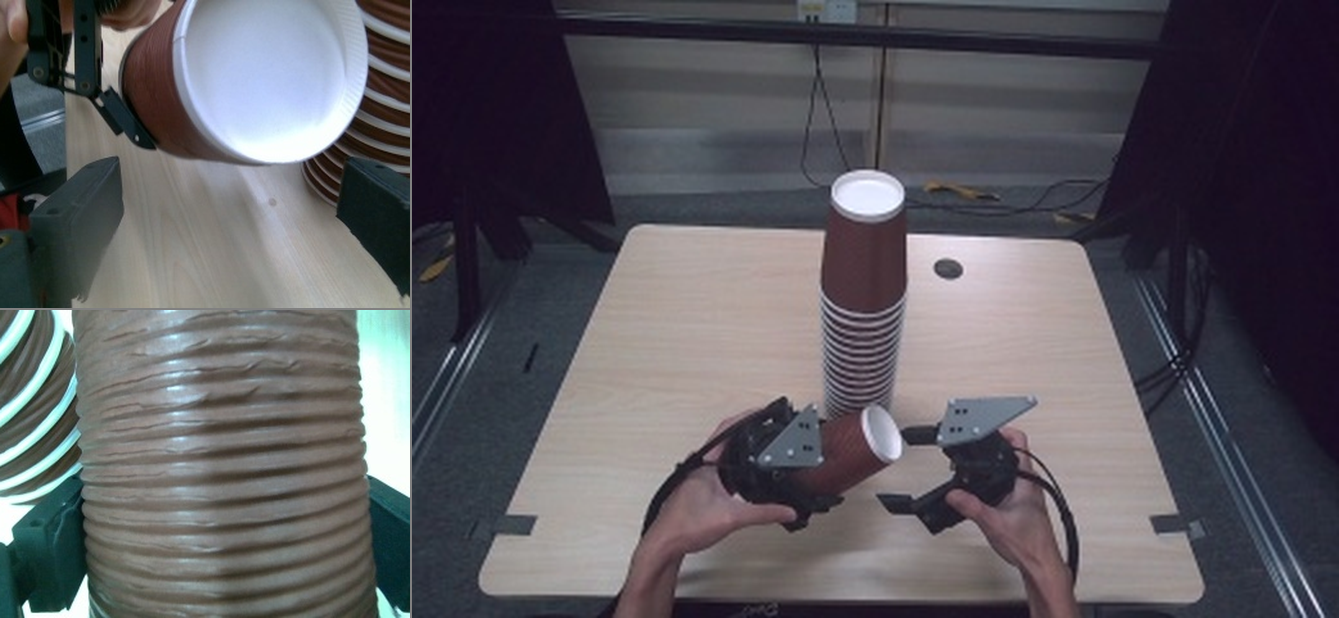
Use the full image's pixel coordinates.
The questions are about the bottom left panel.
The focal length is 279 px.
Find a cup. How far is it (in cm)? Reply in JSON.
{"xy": [221, 464], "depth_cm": 5.3}
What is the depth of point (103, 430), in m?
0.064
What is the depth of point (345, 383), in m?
0.061
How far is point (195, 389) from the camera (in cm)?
5.3
